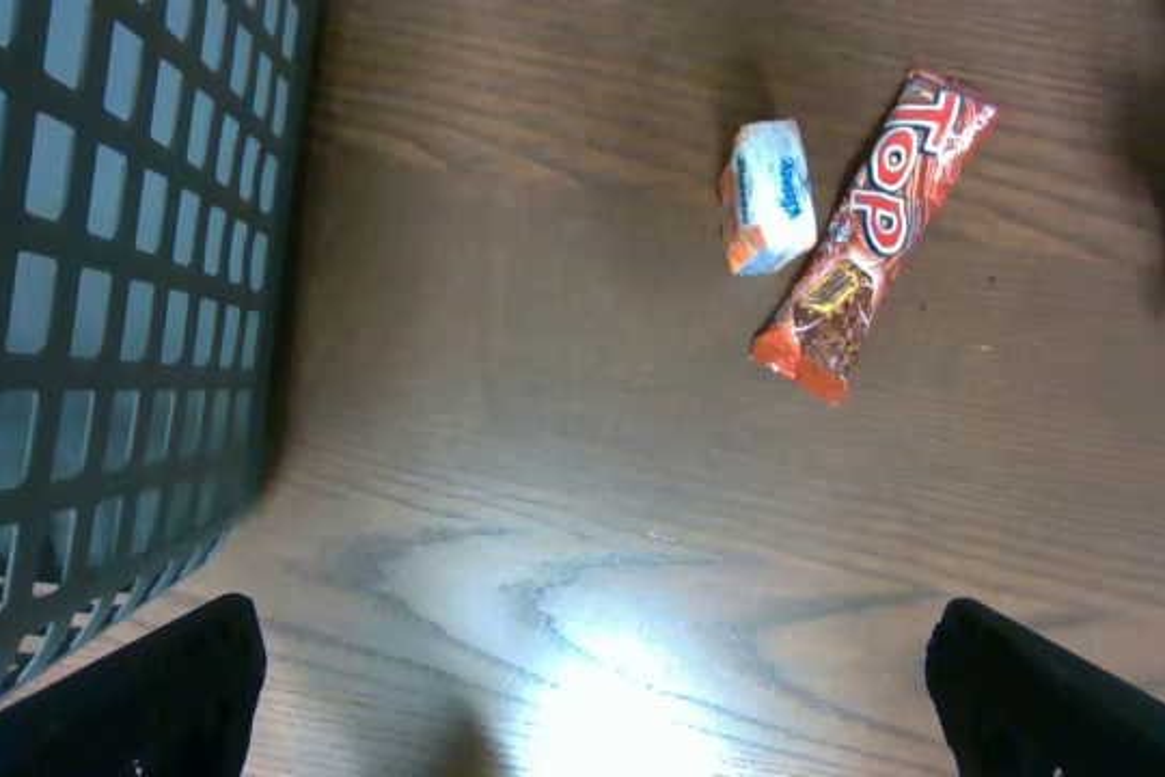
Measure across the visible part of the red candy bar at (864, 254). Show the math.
Actual size ≈ 16.8 cm
Endpoints: (793, 379), (964, 84)
Size in the image = √((964 - 793)² + (379 - 84)²) = 341 px
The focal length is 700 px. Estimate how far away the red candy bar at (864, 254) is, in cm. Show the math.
Depth = focal length × actual size / size in the image = 700 × 16.8 / 341 = 34.5 cm
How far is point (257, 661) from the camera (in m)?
0.104
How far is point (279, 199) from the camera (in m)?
0.334
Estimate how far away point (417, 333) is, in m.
0.368
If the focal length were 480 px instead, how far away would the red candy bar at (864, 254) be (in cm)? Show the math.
Depth = focal length × actual size / size in the image = 480 × 16.8 / 341 = 23.6 cm
